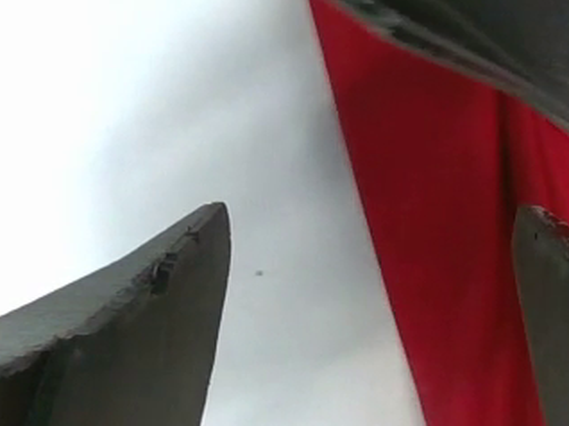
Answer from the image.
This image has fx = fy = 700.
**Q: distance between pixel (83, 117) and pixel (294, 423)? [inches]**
About 3.8 inches.

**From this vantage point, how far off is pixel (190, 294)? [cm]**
About 12.4 centimeters.

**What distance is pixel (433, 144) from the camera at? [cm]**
About 18.4 centimeters.

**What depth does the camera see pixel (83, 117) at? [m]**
About 0.178 meters.

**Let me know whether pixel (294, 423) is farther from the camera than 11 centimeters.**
Yes.

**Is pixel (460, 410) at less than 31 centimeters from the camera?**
Yes.

